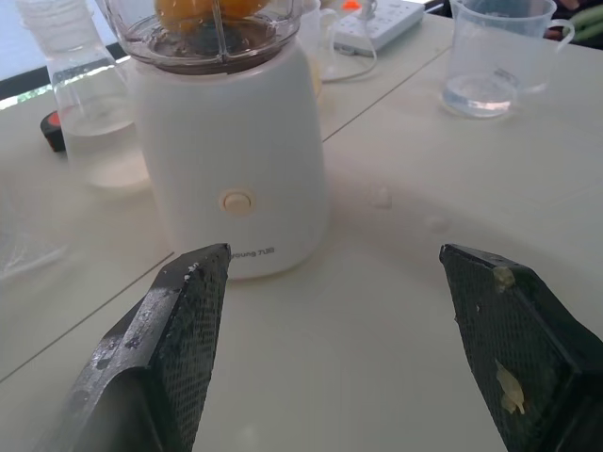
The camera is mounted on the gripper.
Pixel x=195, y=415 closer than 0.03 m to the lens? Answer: nope
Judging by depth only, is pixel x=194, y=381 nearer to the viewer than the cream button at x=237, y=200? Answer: yep
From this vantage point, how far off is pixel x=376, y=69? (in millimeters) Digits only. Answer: 513
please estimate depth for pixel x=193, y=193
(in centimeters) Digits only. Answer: 23.5
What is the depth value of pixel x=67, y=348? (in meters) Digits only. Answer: 0.261
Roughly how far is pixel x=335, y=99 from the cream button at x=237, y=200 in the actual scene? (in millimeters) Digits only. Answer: 284
